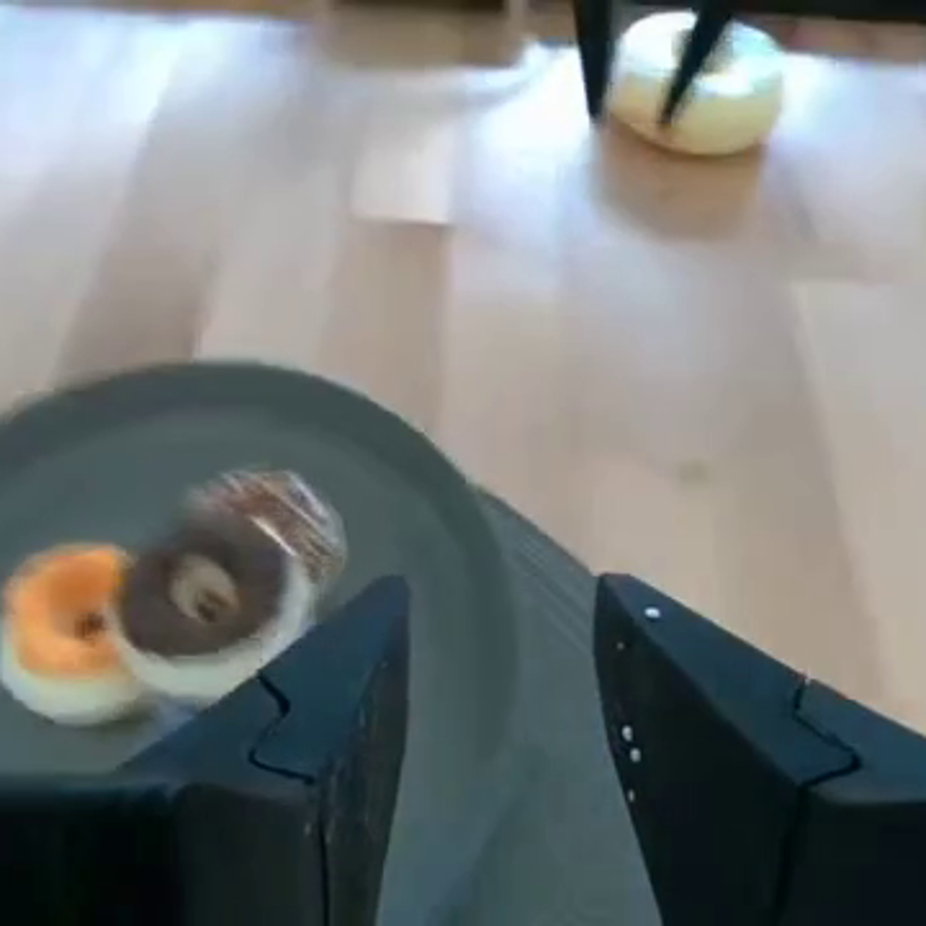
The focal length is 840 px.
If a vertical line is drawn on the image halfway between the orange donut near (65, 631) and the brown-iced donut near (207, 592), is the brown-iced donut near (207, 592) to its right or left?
right
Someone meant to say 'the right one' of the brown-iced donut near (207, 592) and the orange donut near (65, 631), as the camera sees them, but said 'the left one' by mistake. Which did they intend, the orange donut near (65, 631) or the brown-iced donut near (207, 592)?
the brown-iced donut
